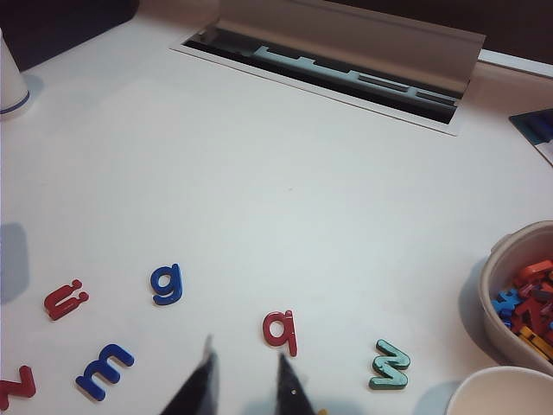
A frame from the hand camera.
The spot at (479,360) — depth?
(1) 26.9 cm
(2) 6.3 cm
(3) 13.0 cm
1
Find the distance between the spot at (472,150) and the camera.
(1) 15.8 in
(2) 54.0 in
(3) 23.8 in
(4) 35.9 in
1
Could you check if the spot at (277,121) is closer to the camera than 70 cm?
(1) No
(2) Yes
2
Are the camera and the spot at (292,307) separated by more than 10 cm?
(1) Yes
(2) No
1
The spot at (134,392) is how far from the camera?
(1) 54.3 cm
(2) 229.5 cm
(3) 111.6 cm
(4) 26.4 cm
4
